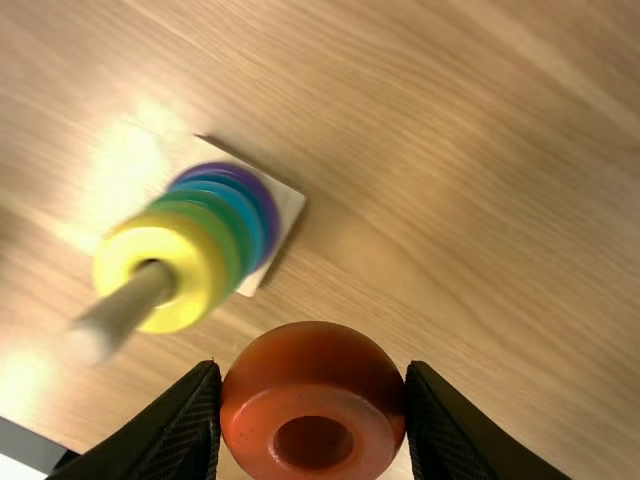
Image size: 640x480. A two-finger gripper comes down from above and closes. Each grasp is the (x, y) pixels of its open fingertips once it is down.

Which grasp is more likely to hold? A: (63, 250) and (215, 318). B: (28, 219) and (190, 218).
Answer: A

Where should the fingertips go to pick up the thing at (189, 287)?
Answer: [[84, 267], [171, 342]]

